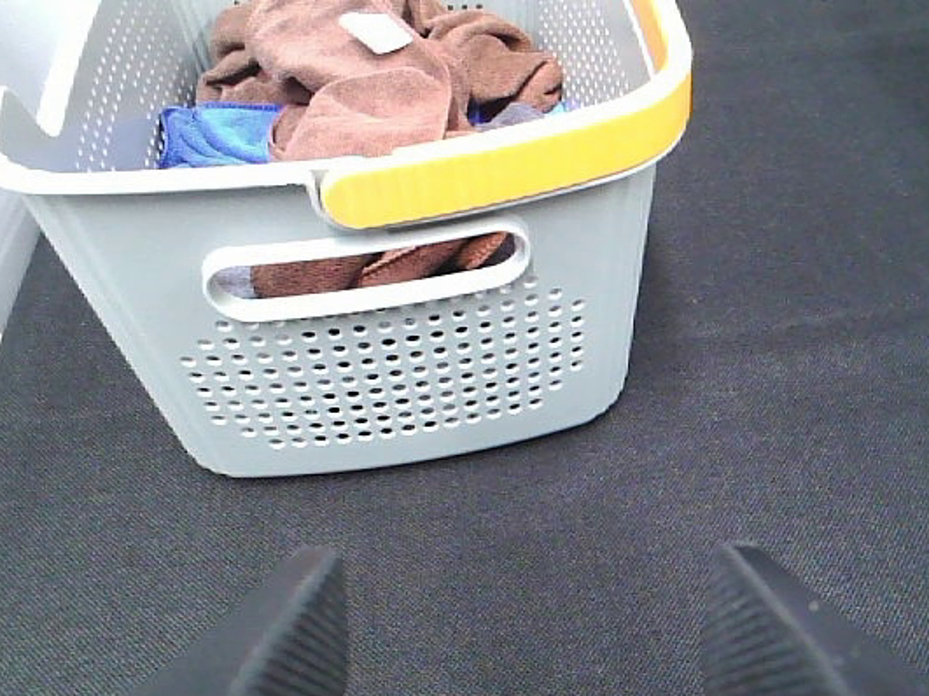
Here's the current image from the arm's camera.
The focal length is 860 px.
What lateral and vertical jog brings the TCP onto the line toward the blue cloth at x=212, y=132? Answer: 0.168 m left, then 0.030 m up
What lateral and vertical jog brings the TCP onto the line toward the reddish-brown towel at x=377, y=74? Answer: 0.074 m left, then 0.061 m up
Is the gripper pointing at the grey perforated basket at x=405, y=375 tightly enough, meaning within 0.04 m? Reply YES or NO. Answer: NO
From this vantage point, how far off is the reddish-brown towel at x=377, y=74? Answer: 0.476 m
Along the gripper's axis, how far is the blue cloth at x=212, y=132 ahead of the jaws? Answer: 0.408 m
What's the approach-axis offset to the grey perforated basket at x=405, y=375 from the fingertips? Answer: 0.250 m
